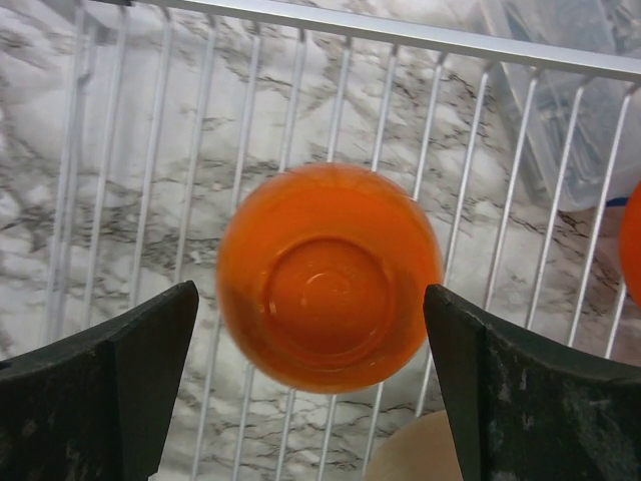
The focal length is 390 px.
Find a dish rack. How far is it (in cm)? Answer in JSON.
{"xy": [263, 15], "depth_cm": 17.8}
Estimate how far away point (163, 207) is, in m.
0.254
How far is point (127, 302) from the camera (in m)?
0.260
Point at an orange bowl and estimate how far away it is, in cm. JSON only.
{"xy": [331, 256], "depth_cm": 15.1}
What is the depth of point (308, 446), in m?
0.262
